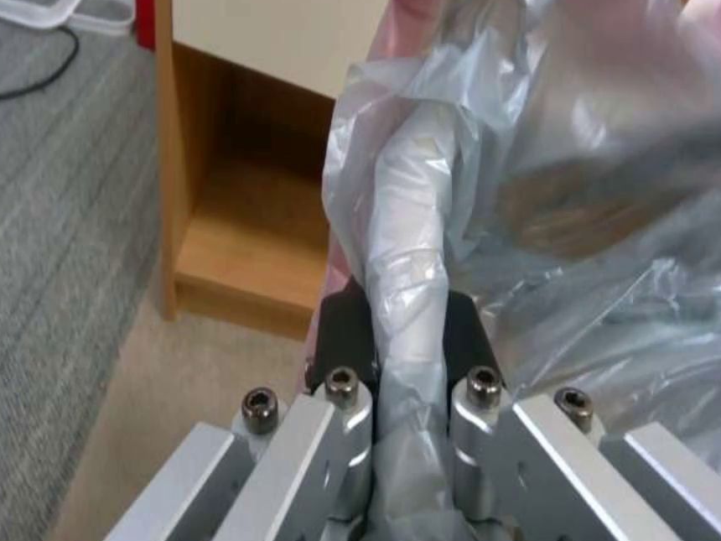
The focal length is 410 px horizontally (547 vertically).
- How far from the camera would you say the spot at [312, 128] is?
- approx. 69 cm
- Relative to the spot at [444, 166], how far back does the spot at [145, 141] sit?
- approx. 56 cm
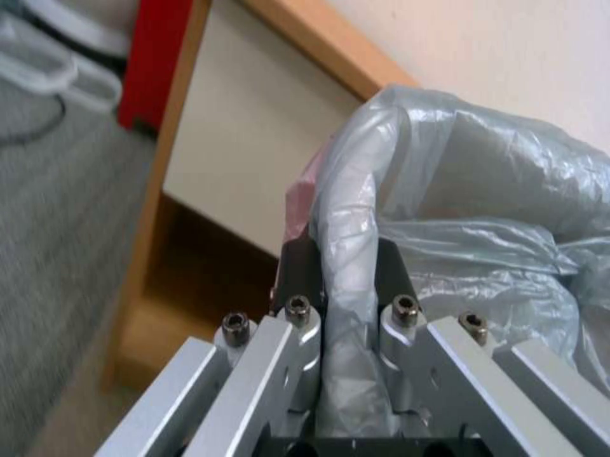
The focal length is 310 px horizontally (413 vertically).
- How far from the camera would you say the spot at [40, 240] is?
- approx. 49 cm
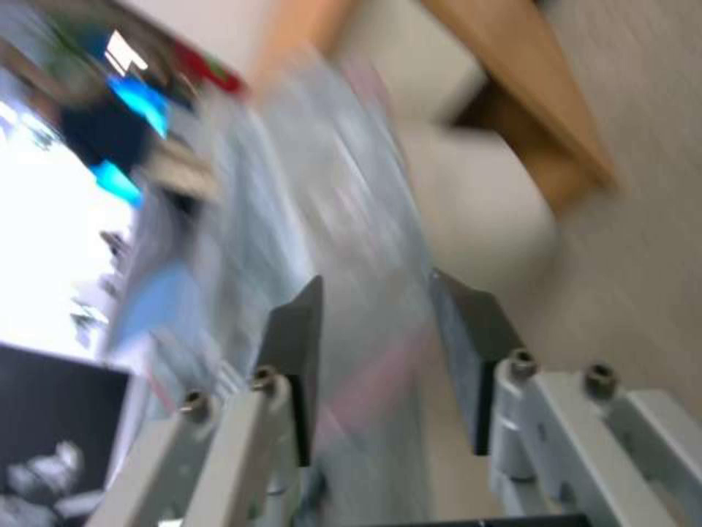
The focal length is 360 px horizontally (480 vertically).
- How far from the camera would you say the spot at [627, 192] is?
- approx. 51 cm
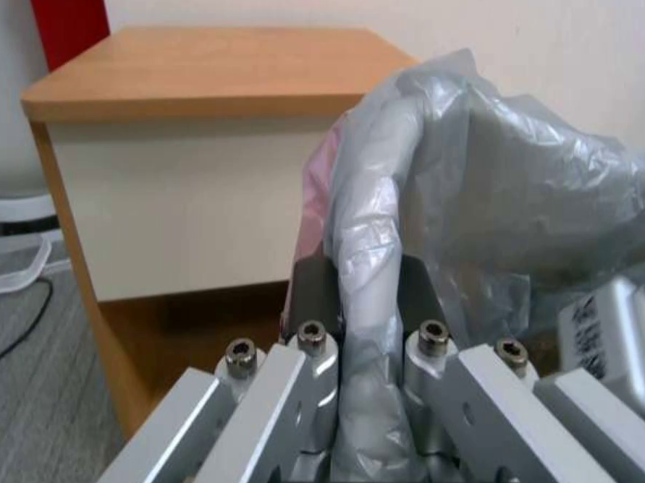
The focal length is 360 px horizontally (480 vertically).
- How far from the camera would you say the bag at [378, 200] is?
- approx. 9 cm
